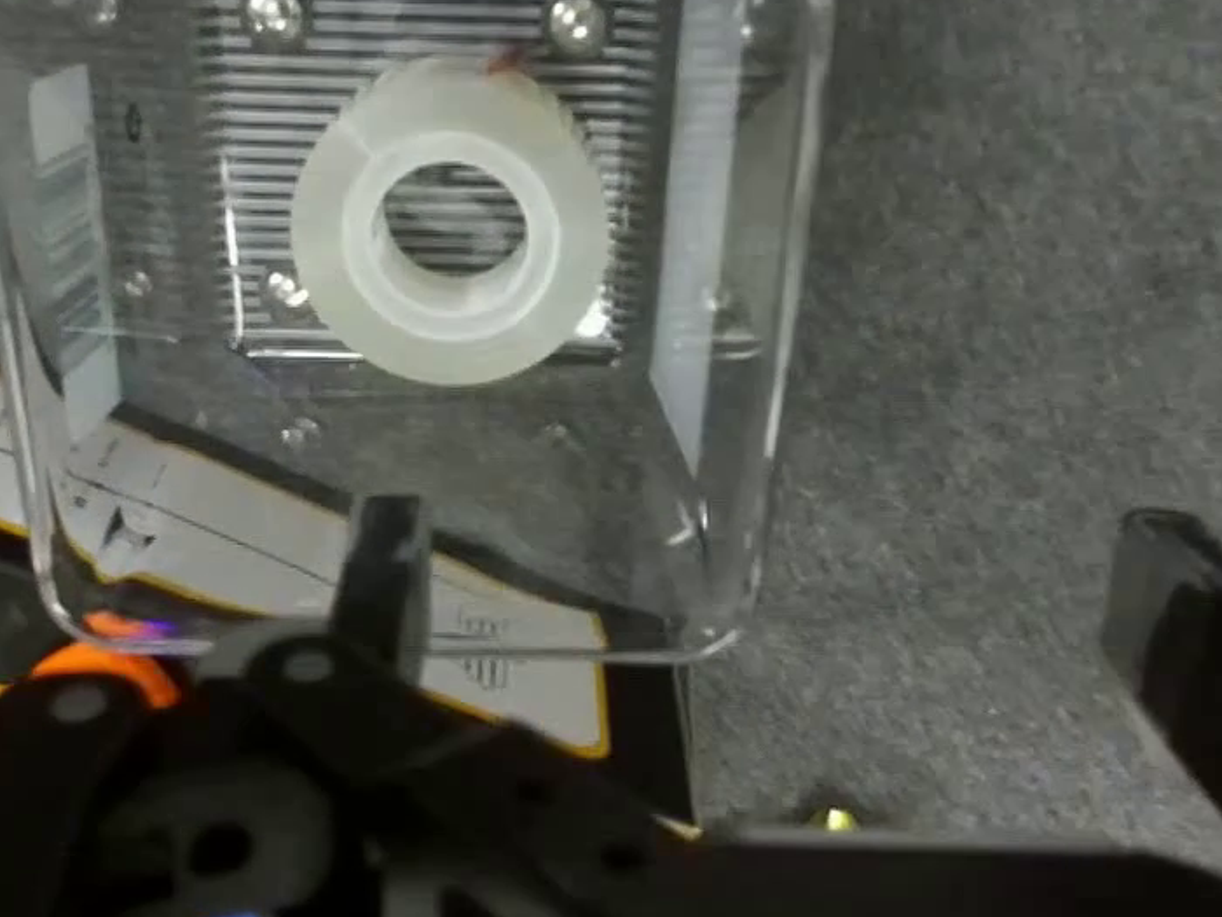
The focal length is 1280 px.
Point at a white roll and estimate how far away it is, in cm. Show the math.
Pixel: (454, 332)
Opposite edges: (377, 82), (521, 370)
Size in pixels = √((521 - 377)² + (370 - 82)²) = 322 px
Physical size ≈ 5.6 cm
Distance = focal length × physical size / size in pixels = 1280 × 5.6 / 322 = 22.3 cm
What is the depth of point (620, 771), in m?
0.247
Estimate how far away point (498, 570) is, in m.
0.271
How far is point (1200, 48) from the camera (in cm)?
22.3
